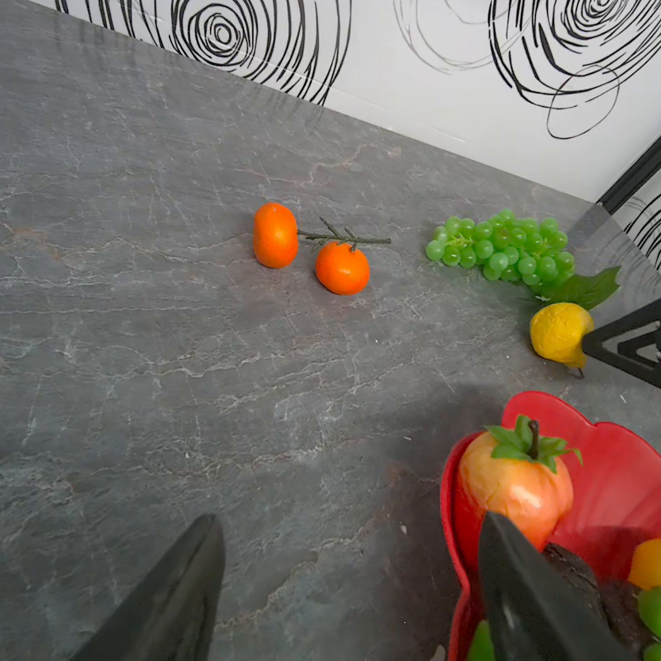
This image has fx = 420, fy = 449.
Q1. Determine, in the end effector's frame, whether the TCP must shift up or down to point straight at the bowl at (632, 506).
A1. down

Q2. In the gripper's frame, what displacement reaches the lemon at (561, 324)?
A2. 0.191 m to the right, 0.109 m down, 0.264 m forward

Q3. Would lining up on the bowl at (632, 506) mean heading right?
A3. yep

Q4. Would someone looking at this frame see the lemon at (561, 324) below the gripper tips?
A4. nope

